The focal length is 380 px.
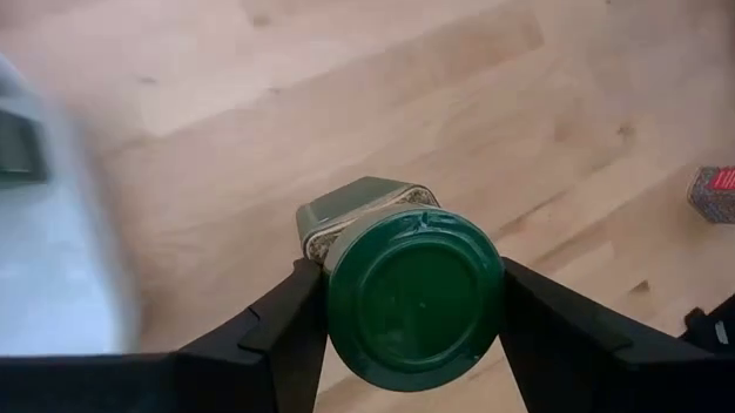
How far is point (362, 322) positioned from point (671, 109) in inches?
19.62

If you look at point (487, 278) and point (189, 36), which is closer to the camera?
point (487, 278)

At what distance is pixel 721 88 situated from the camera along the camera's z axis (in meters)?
0.445

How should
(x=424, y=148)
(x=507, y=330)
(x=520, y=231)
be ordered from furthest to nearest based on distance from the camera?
1. (x=520, y=231)
2. (x=424, y=148)
3. (x=507, y=330)

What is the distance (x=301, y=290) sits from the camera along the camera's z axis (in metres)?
0.082

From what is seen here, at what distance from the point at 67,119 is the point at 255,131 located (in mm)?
119

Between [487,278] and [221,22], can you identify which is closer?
[487,278]

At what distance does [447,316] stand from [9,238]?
292mm

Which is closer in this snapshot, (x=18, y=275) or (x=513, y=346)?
(x=513, y=346)

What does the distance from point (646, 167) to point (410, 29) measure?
0.307m

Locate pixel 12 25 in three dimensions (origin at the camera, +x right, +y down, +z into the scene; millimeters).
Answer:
(-222, -113, 239)

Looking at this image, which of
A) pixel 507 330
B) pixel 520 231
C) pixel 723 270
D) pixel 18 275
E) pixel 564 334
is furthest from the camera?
pixel 723 270

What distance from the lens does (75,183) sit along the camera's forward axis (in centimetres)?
25.2

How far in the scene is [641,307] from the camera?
0.428 m

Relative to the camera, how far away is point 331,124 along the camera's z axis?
0.305m

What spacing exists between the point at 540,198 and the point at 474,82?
0.131m

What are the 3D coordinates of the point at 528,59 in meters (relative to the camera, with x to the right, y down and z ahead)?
(0.153, -0.140, 0.360)

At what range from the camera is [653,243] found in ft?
1.403

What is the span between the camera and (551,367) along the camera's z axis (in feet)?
0.235

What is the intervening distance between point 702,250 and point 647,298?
4.03 inches

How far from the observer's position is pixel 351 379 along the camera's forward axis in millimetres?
323

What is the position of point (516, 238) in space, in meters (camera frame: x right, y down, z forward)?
(0.144, 0.031, 0.368)

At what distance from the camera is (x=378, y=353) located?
88 millimetres
